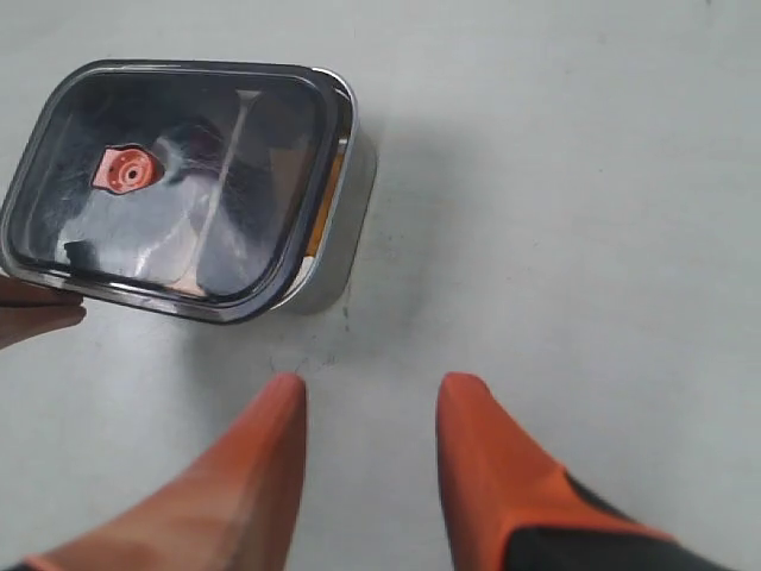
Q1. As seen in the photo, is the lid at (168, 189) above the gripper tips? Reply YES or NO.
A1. YES

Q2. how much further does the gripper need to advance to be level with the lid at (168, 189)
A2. roughly 21.4 centimetres

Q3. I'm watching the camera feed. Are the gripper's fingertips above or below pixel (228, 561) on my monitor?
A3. above

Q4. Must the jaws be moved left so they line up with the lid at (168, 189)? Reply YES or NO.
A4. YES

